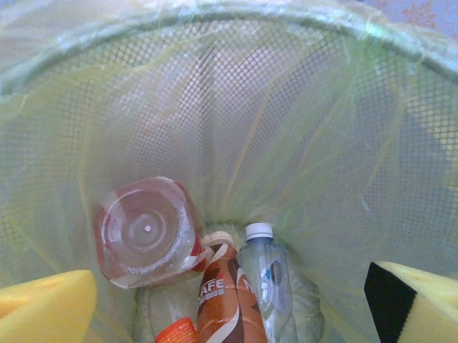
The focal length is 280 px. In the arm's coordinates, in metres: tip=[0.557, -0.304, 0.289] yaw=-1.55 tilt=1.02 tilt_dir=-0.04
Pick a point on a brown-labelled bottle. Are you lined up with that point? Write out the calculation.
Brown-labelled bottle: at (229, 304)
Going straight down, the gripper lands at: (214, 319)
Error right in the image ≈ 0.012 m
Error up in the image ≈ 0.013 m
Image right, in the arm's axes = (cos(yaw), sin(yaw)) = (cos(-1.55), sin(-1.55)) = (0.021, -1.000)
Image up, in the arm's axes = (-sin(yaw), cos(yaw)) = (1.000, 0.021)
Move = error right * image right + error up * image up = 0.012 * (0.021, -1.000) + 0.013 * (1.000, 0.021) = (0.013, -0.012) m
Target = tip + move = (0.557, -0.304) + (0.013, -0.012) = (0.570, -0.316) m
Length of the move = sqrt(0.013^2 + (-0.012)^2) = 0.018 m
Lined up (within 0.02 m)? 0.018 < 0.02, so yes
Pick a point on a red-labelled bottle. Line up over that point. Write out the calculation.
Red-labelled bottle: at (143, 232)
Going straight down, the gripper lands at: (214, 319)
Error right in the image ≈ -0.049 m
Error up in the image ≈ 0.043 m
Image right, in the arm's axes = (cos(yaw), sin(yaw)) = (cos(-1.55), sin(-1.55)) = (0.021, -1.000)
Image up, in the arm's axes = (-sin(yaw), cos(yaw)) = (1.000, 0.021)
Move = error right * image right + error up * image up = -0.049 * (0.021, -1.000) + 0.043 * (1.000, 0.021) = (0.042, 0.050) m
Target = tip + move = (0.557, -0.304) + (0.042, 0.050) = (0.599, -0.254) m
Length of the move = sqrt(0.042^2 + 0.050^2) = 0.065 m
Lined up before the move (within 0.02 m)? 0.065 >= 0.02, so no
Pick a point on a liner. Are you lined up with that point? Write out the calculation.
Liner: at (322, 143)
Going straight down, the gripper lands at: (214, 319)
Error right in the image ≈ 0.070 m
Error up in the image ≈ 0.104 m
Image right, in the arm's axes = (cos(yaw), sin(yaw)) = (cos(-1.55), sin(-1.55)) = (0.021, -1.000)
Image up, in the arm's axes = (-sin(yaw), cos(yaw)) = (1.000, 0.021)
Move = error right * image right + error up * image up = 0.070 * (0.021, -1.000) + 0.104 * (1.000, 0.021) = (0.105, -0.068) m
Target = tip + move = (0.557, -0.304) + (0.105, -0.068) = (0.662, -0.372) m
Length of the move = sqrt(0.105^2 + (-0.068)^2) = 0.125 m
Lined up (within 0.02 m)? 0.125 >= 0.02, so no
